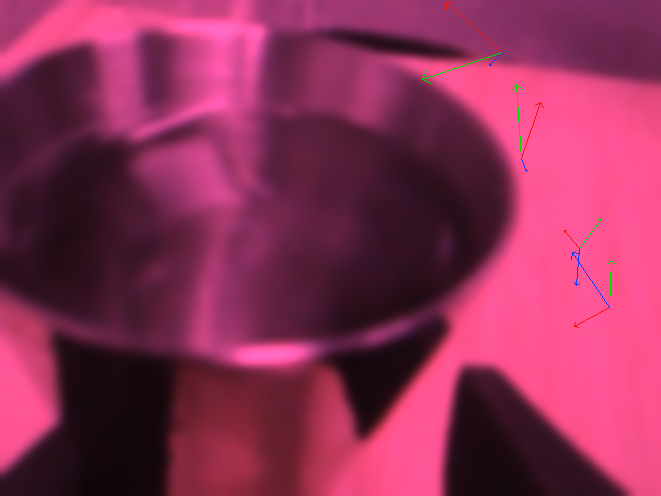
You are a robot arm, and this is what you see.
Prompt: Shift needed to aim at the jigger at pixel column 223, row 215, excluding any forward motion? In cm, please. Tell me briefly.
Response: Shift it 1.0 centimetres to the left and 3.0 centimetres up.

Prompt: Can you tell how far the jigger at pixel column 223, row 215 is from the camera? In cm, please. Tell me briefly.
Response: It's roughly 10.6 centimetres from the lens.

